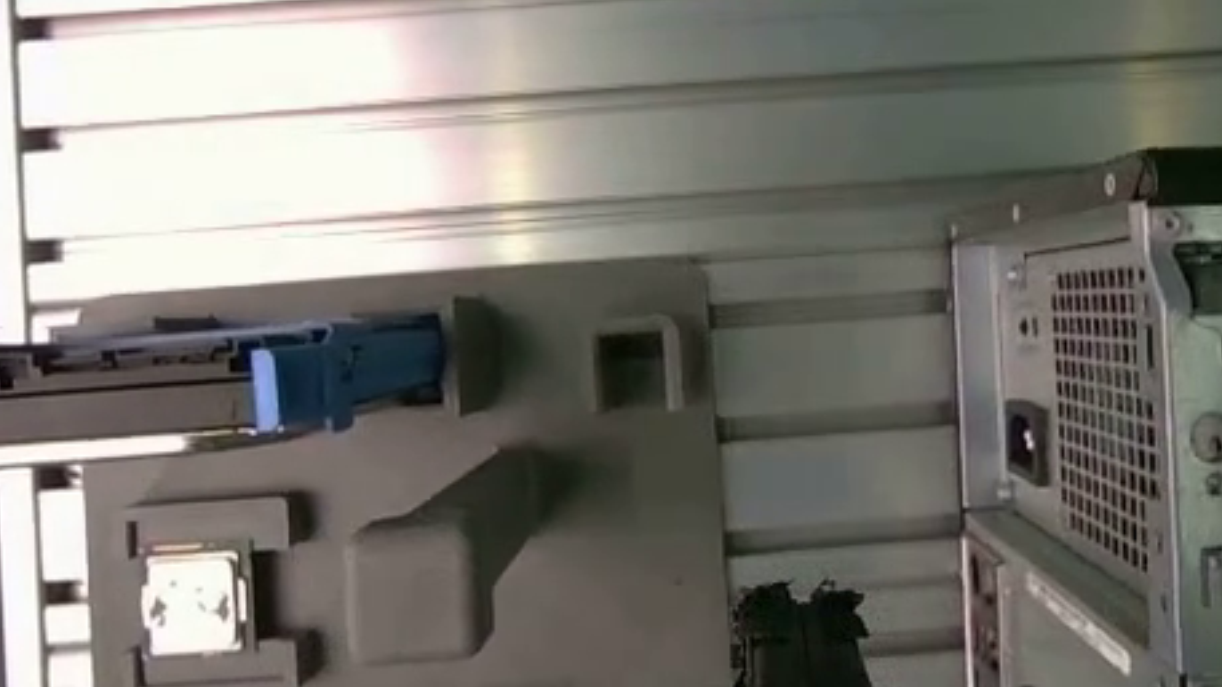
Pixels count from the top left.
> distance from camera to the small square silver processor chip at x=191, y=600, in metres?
Around 0.345m.
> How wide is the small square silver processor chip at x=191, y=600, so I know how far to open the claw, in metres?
It measures about 0.034m.
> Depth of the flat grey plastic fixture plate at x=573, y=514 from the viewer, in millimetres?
Close to 363mm.
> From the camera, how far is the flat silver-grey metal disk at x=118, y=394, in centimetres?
Estimated at 21.5cm.
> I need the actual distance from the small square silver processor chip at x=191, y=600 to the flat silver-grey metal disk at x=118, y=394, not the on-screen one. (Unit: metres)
My estimate is 0.164m.
